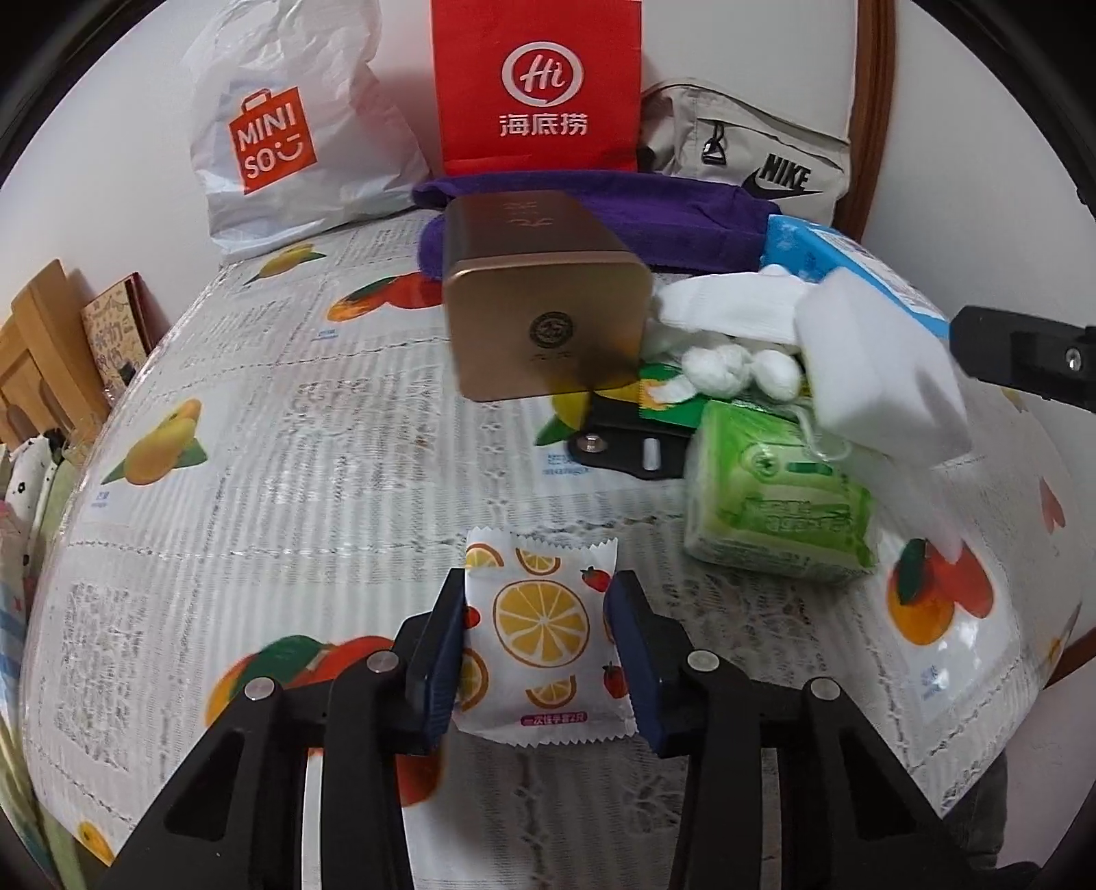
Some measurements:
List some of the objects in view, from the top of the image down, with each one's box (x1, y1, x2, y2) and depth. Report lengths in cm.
1. purple cloth: [413, 170, 780, 280], 39.1 cm
2. brown metal tin box: [443, 191, 652, 401], 14.7 cm
3. blue tissue pack: [762, 215, 949, 340], 21.4 cm
4. white cloth: [656, 266, 815, 346], 13.6 cm
5. black plastic part: [566, 393, 695, 480], 16.7 cm
6. green tissue pack: [685, 401, 875, 583], 11.9 cm

